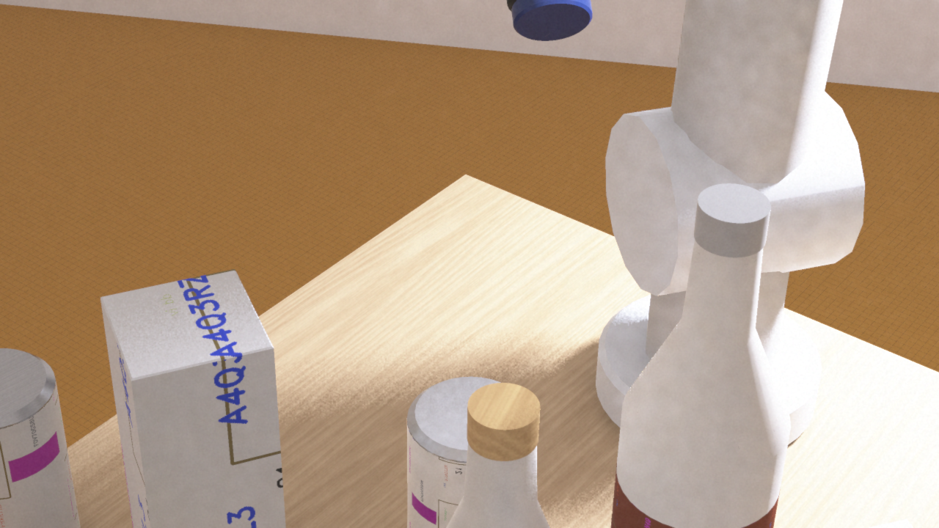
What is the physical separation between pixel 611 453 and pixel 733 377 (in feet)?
0.994

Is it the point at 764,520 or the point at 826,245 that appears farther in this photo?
the point at 826,245

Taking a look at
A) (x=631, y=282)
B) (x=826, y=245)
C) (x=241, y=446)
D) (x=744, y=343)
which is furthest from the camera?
(x=631, y=282)

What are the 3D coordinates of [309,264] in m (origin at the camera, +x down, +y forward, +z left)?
(0.001, 2.404, 0.237)

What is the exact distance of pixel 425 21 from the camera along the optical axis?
295.2 centimetres

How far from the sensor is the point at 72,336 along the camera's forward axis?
88.74 inches

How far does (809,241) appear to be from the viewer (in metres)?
0.922

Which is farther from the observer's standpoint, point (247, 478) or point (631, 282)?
point (631, 282)

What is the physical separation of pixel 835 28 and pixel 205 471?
403 mm

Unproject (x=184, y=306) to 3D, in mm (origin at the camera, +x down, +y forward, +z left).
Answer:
(20, 776, 136)

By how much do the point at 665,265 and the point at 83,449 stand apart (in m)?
0.369

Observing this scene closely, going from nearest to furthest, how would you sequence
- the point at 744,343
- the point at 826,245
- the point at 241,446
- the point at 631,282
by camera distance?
the point at 744,343 → the point at 241,446 → the point at 826,245 → the point at 631,282

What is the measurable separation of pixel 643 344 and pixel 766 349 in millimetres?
81

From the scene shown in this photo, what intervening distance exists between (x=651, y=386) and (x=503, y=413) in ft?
0.275

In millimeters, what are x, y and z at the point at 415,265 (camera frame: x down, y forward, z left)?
(1, 1149, 38)

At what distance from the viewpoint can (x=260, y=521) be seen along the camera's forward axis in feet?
2.655

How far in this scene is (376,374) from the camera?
1.049m

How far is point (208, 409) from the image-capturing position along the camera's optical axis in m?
0.757

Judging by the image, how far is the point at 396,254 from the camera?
1.160 m

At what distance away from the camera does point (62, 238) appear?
244.7cm

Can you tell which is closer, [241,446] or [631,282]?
[241,446]

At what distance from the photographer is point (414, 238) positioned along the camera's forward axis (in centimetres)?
117.6

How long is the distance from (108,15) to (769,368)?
2523 millimetres
